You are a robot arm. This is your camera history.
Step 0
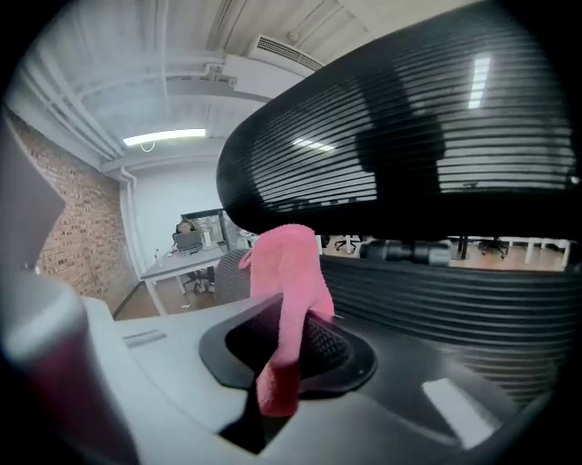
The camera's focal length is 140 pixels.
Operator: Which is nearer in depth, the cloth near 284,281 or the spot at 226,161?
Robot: the cloth near 284,281
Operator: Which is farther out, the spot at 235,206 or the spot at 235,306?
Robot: I think the spot at 235,206.
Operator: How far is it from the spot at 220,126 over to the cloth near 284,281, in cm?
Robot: Around 332.5 cm, point to point.
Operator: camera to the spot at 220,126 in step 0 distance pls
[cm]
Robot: Roughly 221.9 cm from the viewpoint.
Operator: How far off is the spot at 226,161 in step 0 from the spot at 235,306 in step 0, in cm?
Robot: 13.7 cm or so.
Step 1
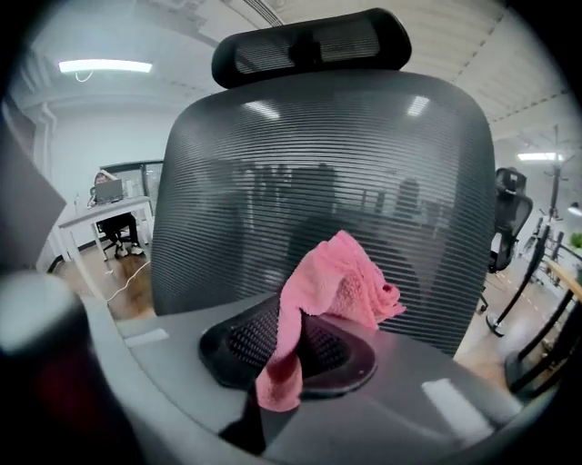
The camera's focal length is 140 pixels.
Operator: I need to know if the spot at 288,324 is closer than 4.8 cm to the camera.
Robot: no
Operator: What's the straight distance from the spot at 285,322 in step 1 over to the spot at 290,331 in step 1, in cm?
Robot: About 0.8 cm.
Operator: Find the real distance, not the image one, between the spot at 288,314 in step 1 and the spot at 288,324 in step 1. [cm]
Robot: ~0.9 cm
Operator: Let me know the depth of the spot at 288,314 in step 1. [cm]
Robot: Looks like 9.3 cm.
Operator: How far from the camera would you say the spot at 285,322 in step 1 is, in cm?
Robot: 9.2 cm or so.
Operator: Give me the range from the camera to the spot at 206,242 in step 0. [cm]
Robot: Maybe 171.8 cm.
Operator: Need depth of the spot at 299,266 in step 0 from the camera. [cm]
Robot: It's roughly 9.9 cm from the lens.
